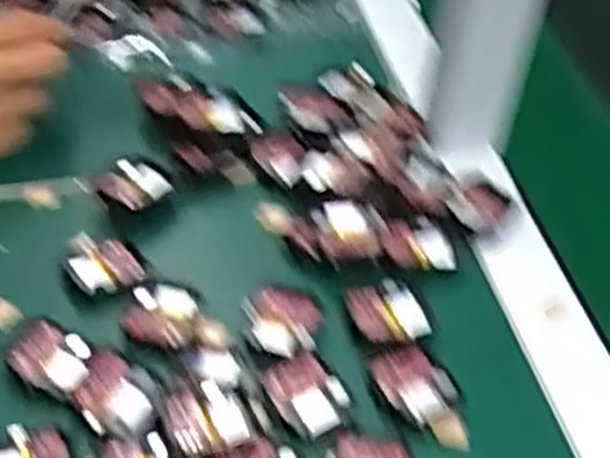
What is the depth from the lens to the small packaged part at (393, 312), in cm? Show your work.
Opposite edges: (346, 312), (426, 312)
Physical size across the view ≈ 4.2 cm
Apparent size = 426 - 346 = 80 px
Focal length ≈ 940 px
Depth = focal length × physical size / apparent size = 940 × 4.2 / 80 = 49.4 cm
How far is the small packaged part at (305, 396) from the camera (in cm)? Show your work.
Opposite edges: (286, 359), (327, 434)
Physical size across the view ≈ 4.2 cm
Apparent size = √((327 - 286)² + (434 - 359)²) = 85 px
Depth = focal length × physical size / apparent size = 940 × 4.2 / 85 = 46.4 cm
